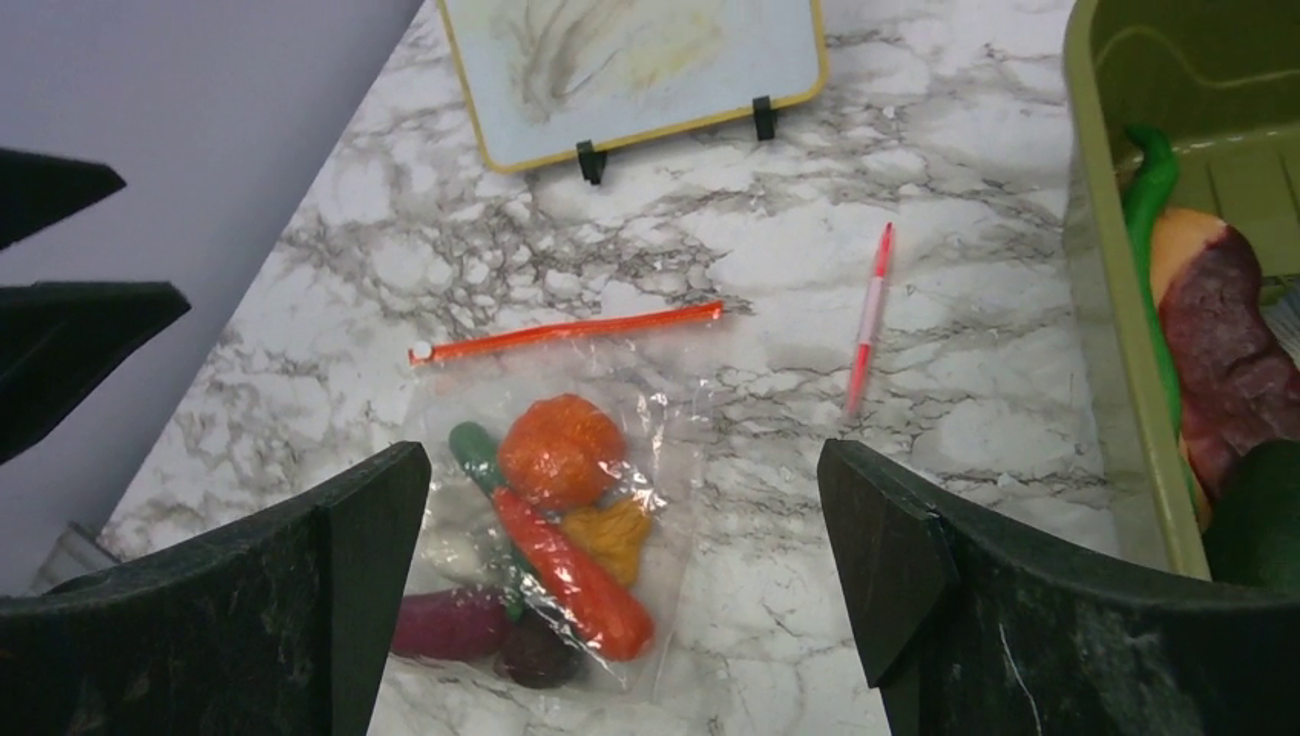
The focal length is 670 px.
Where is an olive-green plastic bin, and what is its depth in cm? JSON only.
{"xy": [1179, 65], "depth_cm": 33.1}
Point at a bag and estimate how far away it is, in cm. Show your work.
Pixel: (557, 422)
Endpoints: (546, 689), (565, 325)
Size in the image = sqrt((565 - 546)^2 + (689 - 325)^2) = 364 px
Real size ≈ 25.8 cm
Depth = focal length * real size / size in the image = 670 * 25.8 / 364 = 47.5 cm
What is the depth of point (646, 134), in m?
0.533
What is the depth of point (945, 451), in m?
0.386
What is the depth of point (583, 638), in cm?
39.1
